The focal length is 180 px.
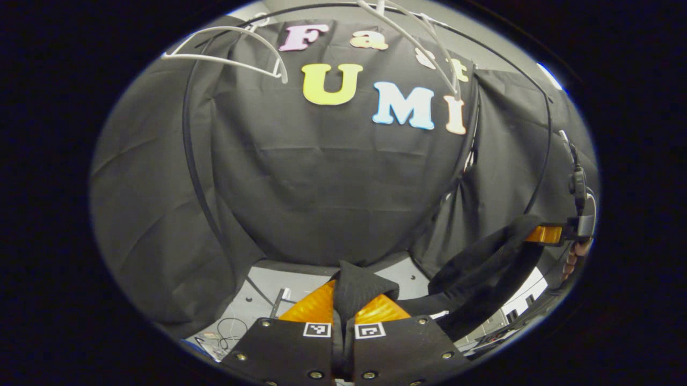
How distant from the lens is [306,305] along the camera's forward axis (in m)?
0.083

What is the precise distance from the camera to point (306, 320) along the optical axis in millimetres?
69

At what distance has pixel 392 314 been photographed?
7.5 centimetres

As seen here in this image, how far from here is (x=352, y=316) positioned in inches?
2.94

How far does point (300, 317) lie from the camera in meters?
0.071

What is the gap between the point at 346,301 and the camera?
87mm
